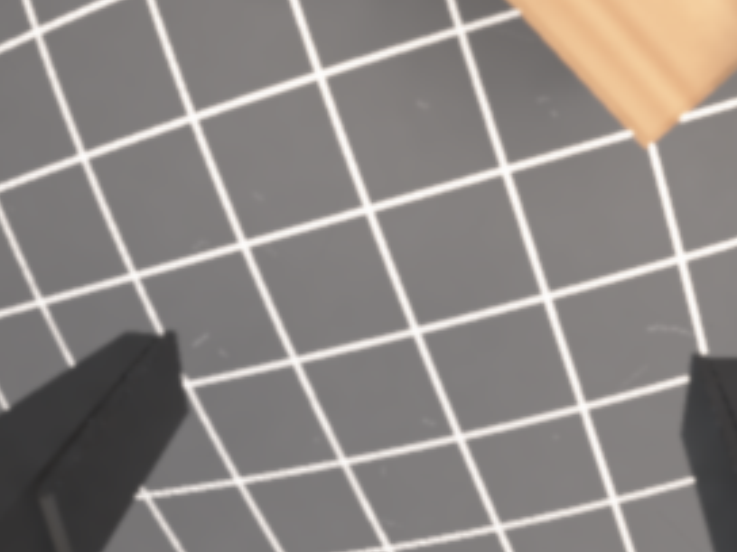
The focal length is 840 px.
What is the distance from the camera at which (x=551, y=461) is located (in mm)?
176

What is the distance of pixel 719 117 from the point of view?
139 millimetres

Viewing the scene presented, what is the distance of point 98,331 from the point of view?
182 mm

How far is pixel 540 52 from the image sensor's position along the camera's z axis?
0.141m

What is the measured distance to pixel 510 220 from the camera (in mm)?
155
